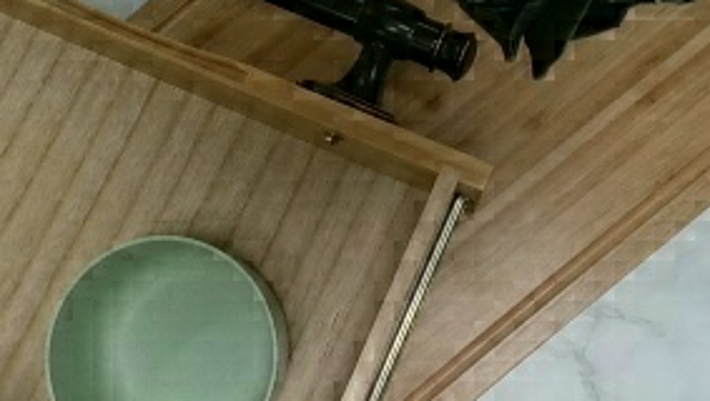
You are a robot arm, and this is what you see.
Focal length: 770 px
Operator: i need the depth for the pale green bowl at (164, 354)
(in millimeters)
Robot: About 418 millimeters
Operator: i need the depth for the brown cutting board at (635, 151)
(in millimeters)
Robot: About 422 millimeters
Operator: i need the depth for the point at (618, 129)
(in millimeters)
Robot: About 424 millimeters
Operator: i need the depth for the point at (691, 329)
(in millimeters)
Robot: About 419 millimeters
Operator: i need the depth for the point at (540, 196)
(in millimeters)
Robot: About 424 millimeters
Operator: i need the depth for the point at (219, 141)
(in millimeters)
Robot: About 429 millimeters
